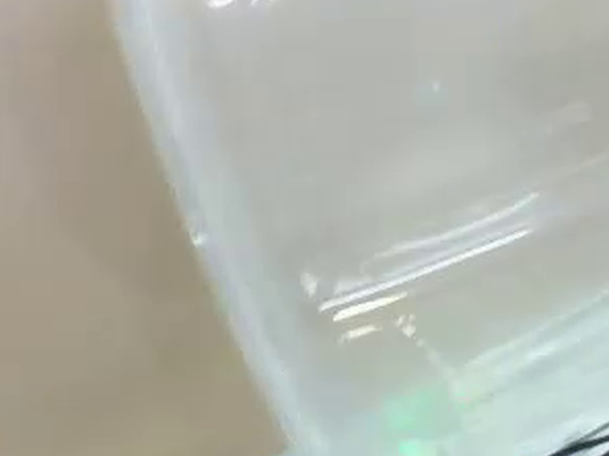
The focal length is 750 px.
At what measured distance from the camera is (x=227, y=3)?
281mm

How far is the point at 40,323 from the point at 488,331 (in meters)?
0.21

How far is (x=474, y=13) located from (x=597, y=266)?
143 mm

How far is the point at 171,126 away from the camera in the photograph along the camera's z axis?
0.29 metres

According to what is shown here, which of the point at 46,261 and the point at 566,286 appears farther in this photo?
the point at 566,286

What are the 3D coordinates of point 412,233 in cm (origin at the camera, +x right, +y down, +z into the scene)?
(4.7, 0.2, 32.7)

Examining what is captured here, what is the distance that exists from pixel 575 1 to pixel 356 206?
0.445 ft

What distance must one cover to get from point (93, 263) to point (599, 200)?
236mm

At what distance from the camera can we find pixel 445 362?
0.35 metres

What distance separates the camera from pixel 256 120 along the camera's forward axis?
0.30m

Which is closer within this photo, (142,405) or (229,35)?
(229,35)

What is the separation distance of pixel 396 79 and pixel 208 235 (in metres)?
0.10

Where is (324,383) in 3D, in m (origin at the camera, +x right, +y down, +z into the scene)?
(0.009, 0.072, 0.340)

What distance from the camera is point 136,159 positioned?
0.29 metres

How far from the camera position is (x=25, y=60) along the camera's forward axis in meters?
0.27

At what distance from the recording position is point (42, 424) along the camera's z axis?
0.32 metres

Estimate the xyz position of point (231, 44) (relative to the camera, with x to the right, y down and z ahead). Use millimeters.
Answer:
(-28, -72, 286)

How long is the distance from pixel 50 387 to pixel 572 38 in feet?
0.92

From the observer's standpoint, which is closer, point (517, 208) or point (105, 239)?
point (105, 239)

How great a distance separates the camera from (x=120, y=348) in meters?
0.31

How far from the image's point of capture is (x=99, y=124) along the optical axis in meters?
0.28
